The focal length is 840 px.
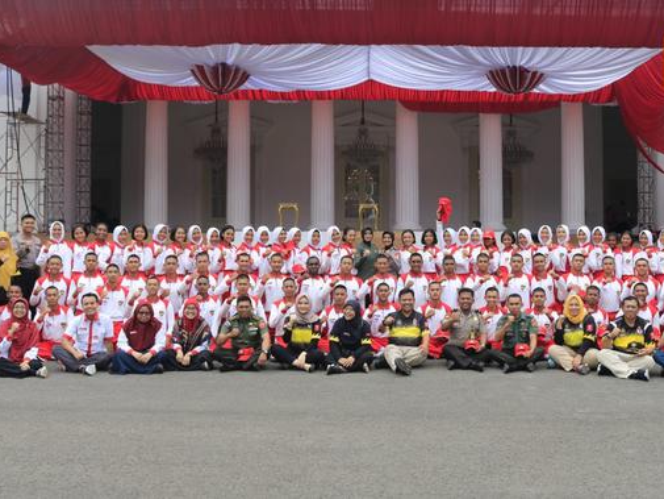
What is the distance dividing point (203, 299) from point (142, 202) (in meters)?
15.2

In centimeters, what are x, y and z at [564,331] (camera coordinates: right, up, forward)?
(255, -89, 912)

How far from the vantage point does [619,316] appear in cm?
911

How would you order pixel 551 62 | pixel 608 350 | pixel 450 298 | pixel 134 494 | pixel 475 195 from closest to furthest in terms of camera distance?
pixel 134 494, pixel 608 350, pixel 450 298, pixel 551 62, pixel 475 195

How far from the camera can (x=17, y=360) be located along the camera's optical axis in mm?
8820

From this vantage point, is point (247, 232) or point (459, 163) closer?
point (247, 232)

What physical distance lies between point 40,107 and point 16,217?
2.57m

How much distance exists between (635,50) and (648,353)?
7476 millimetres

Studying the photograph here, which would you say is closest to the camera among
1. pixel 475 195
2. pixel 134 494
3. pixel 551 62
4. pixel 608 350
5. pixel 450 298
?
pixel 134 494

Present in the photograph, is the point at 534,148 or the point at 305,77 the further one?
the point at 534,148

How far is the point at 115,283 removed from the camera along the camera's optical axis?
9.93 metres

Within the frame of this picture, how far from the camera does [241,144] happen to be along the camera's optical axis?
63.7ft

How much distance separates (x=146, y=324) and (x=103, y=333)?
48 cm

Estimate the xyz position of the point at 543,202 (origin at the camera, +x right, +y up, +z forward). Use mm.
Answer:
(6099, 1364, 23963)

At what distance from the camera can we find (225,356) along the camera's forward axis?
8.96 metres

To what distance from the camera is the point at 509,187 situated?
78.8 feet

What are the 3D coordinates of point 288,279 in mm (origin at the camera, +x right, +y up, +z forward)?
(-498, -347, 9633)

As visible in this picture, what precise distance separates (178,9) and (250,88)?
388 cm

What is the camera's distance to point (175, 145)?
24.2m

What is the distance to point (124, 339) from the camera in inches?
352

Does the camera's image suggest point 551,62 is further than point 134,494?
Yes

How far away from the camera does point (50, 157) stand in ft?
62.9

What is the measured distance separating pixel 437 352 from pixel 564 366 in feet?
4.89
